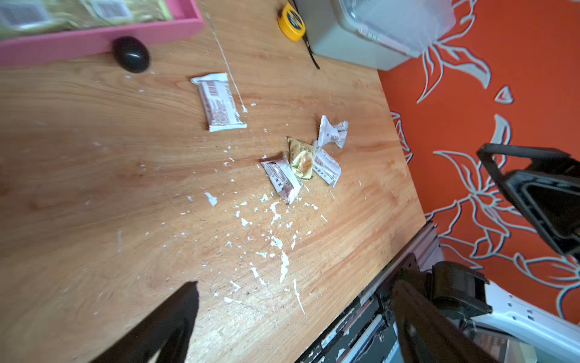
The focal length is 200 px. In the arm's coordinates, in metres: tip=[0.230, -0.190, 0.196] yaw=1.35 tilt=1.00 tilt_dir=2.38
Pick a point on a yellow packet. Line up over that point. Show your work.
Yellow packet: pixel (303, 152)
Going straight down, the gripper lands at: (193, 269)
Offset right in the picture ≈ 0.136 m
Offset up in the picture ≈ 0.164 m
Picture right, in the arm's axes = (cos(yaw), sin(yaw)) = (cos(1.35), sin(1.35)) = (0.219, 0.976)
Picture up, in the arm's axes = (-sin(yaw), cos(yaw)) = (-0.976, 0.219)
Move = offset right * picture right + offset up * picture up = 0.136 * (0.219, 0.976) + 0.164 * (-0.976, 0.219) = (-0.130, 0.169) m
Goal = tip + move = (0.230, -0.190) + (-0.130, 0.169) = (0.100, -0.021) m
Length of the move = sqrt((-0.130)^2 + 0.169^2) = 0.213 m
Lined up to begin with (within 0.02 m)? 0.213 >= 0.02, so no
